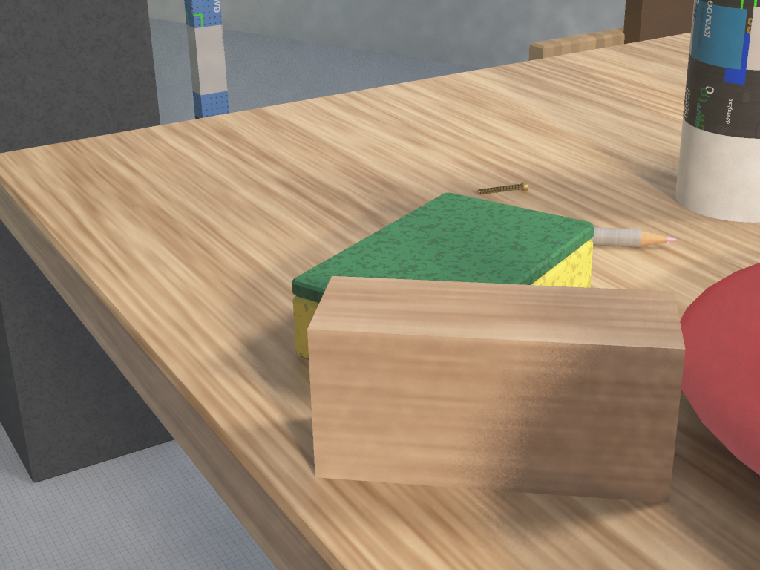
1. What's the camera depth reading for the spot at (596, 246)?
493 millimeters
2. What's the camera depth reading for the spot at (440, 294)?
335 millimeters
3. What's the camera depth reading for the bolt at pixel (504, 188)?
553 millimeters
